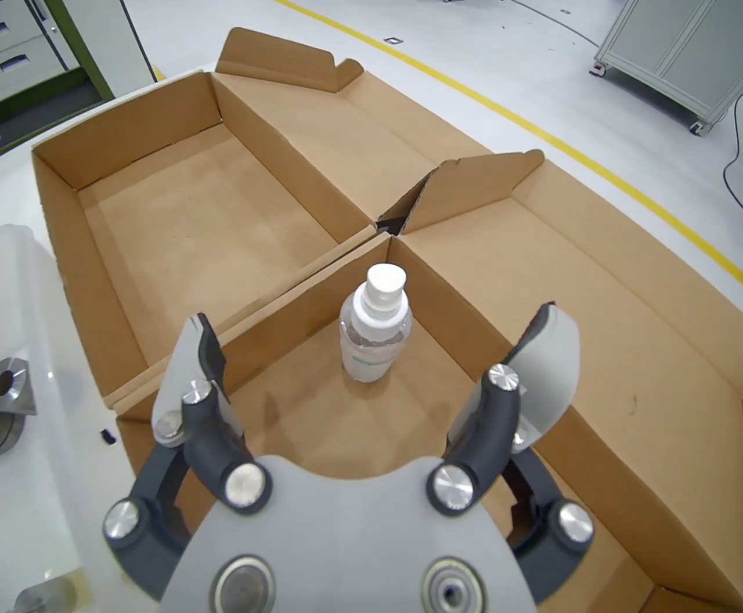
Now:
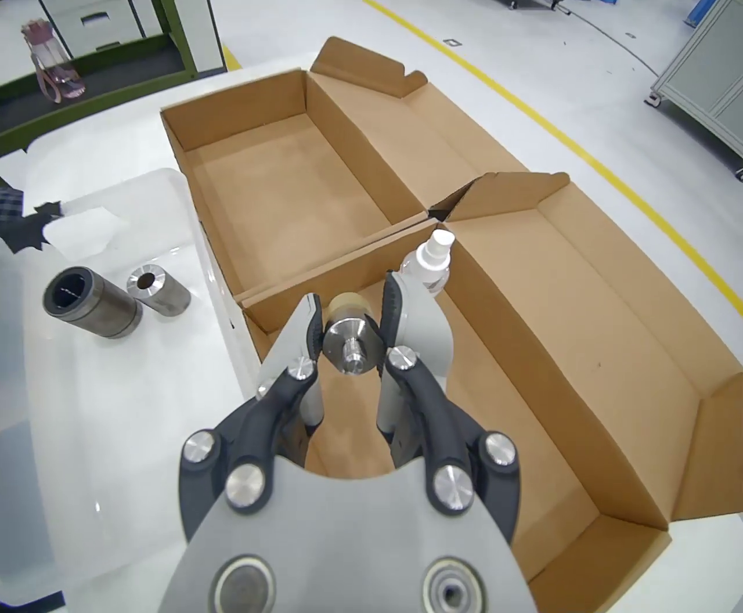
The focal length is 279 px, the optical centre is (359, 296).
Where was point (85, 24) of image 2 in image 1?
[4, 70]
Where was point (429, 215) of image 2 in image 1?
[378, 228]
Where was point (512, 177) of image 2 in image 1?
[477, 163]
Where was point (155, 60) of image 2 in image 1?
[74, 94]
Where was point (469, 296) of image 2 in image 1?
[449, 327]
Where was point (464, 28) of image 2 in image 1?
[403, 25]
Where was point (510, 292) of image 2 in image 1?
[502, 320]
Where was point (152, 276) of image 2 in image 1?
[11, 375]
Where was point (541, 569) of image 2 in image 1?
out of view
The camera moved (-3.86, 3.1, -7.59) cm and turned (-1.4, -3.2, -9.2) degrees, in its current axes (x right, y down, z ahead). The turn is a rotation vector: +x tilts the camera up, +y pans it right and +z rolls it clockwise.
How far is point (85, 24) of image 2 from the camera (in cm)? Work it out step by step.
Match in image 1: (4, 70)
Lens distortion: too large to triangulate
Estimated depth ≈ 116.5 cm
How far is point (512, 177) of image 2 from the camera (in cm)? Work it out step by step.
Match in image 1: (477, 163)
Lens distortion: small
With the camera's turn undone = (477, 163) rotated by (1.4, 3.2, 9.2) degrees = (519, 173)
Shift in x = 519 - 512 = 7 px, too small to triangulate
Estimated depth ≈ 29.3 cm
